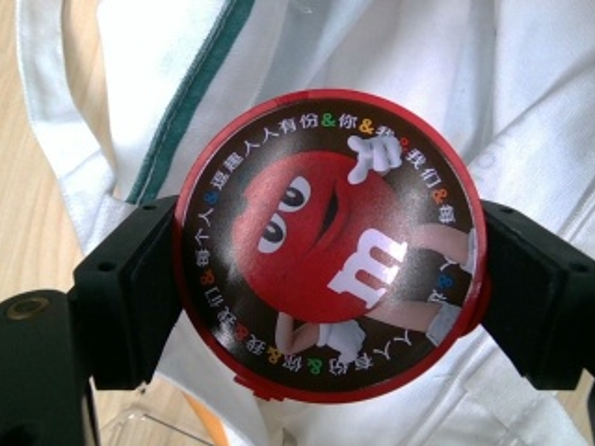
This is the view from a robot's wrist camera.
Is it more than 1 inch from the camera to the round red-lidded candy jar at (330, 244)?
Yep

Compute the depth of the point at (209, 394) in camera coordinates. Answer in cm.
Close to 14.9 centimeters.

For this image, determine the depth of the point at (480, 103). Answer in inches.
About 8.4 inches from the camera.

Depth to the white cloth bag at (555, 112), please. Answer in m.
It's about 0.188 meters away.

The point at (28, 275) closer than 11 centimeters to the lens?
Nope

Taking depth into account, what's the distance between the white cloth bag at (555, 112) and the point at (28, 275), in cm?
30.8 centimeters or so.

